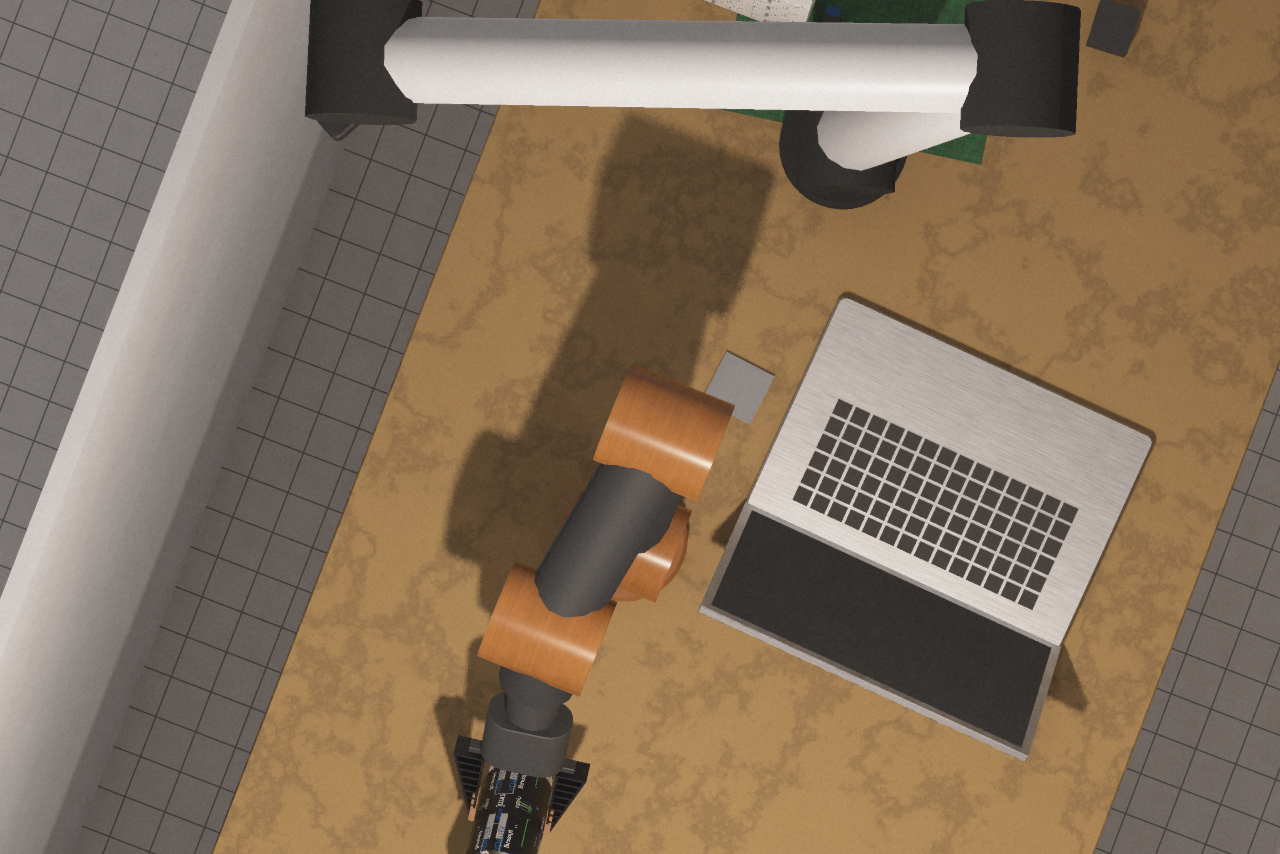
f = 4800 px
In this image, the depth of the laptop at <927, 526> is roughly 4.78 meters.
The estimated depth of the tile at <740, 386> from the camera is 4.79 meters.
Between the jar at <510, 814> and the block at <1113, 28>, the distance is 0.98 meters.
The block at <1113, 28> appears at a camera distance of 4.78 meters.
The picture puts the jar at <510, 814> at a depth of 4.65 meters.
